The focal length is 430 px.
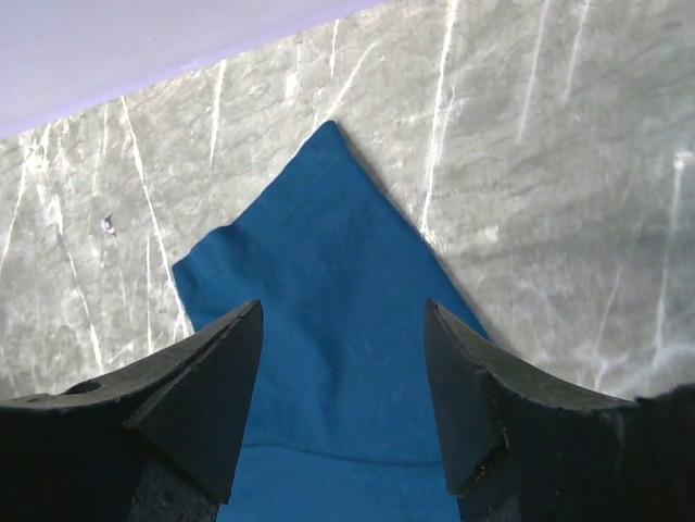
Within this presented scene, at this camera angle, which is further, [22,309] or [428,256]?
[22,309]

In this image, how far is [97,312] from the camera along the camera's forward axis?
33.9 centimetres

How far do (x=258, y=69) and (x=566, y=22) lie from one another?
0.171m

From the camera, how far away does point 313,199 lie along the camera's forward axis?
250 mm

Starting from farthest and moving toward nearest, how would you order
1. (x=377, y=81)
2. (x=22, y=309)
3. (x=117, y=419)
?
(x=22, y=309)
(x=377, y=81)
(x=117, y=419)

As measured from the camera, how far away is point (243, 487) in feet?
0.966

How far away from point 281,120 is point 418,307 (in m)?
0.139

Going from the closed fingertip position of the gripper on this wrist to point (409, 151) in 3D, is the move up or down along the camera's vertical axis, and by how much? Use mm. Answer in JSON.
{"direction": "up", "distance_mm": 77}

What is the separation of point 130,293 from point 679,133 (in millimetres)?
352

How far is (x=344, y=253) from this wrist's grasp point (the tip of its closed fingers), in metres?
0.100

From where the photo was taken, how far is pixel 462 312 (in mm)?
228

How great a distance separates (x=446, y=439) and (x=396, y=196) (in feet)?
0.495

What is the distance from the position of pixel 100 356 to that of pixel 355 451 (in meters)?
0.226

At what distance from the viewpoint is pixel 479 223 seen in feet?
0.729

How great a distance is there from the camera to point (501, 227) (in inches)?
8.60

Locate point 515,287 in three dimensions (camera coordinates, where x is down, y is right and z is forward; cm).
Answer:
(1.5, 8.1, 21.8)

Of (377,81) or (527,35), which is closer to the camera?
(527,35)

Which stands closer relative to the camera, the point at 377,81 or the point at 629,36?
the point at 629,36

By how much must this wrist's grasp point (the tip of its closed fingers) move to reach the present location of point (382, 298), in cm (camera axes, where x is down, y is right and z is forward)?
(0.4, 2.0, 9.5)

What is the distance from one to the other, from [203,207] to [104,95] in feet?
0.381

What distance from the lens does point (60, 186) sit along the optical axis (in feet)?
1.121

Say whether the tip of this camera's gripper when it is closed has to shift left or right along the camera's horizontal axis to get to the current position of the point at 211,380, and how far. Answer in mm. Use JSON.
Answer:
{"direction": "left", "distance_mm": 28}

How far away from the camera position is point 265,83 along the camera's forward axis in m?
0.262

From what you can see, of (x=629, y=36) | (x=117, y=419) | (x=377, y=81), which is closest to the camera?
(x=117, y=419)

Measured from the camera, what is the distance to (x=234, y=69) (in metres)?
0.269

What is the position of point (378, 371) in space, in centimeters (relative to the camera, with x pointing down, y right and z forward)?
(6.6, 1.3, 25.0)

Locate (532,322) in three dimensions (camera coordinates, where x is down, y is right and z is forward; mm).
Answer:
(32, 90, 217)
